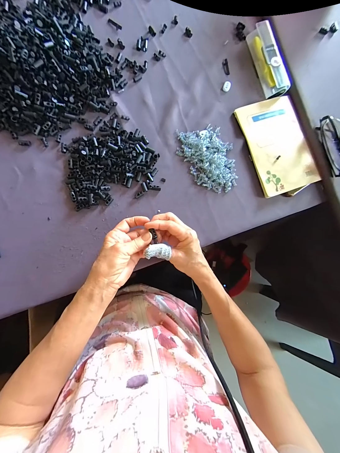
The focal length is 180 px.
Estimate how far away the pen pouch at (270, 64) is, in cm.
39.3
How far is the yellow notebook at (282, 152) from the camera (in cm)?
38.8
